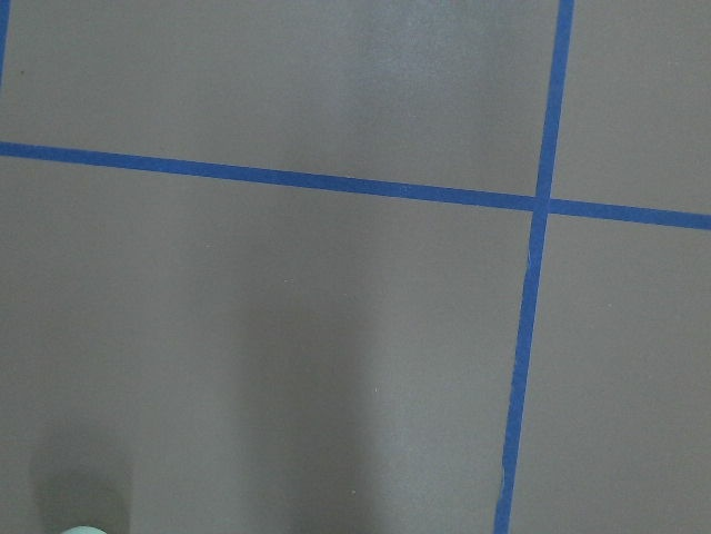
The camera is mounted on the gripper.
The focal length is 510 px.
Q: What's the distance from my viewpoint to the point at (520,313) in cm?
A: 35.4 cm.
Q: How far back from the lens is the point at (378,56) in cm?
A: 35.8 cm.
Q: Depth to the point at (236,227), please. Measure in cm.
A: 36.6 cm.
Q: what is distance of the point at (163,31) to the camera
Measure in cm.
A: 36.7 cm.
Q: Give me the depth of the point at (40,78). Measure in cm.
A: 37.3 cm.
